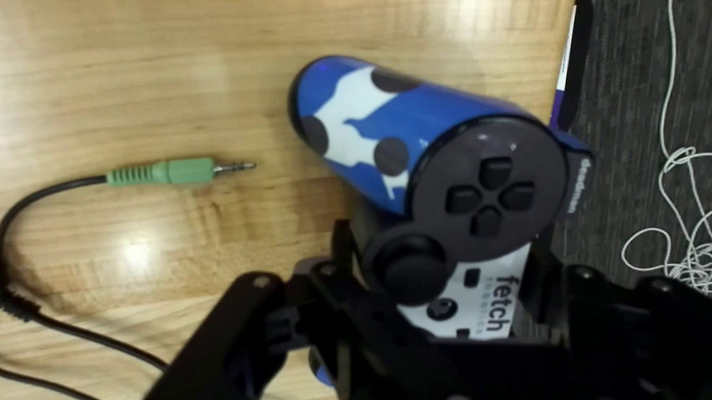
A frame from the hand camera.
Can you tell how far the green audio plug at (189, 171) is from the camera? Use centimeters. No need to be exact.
~15 cm

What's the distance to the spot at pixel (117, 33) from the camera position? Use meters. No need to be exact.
~0.13 m

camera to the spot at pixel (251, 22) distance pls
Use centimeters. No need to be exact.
~14 cm

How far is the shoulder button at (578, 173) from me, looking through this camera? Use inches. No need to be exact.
~5 in

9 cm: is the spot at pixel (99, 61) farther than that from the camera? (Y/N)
Y

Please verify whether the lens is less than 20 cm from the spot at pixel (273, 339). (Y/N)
Y

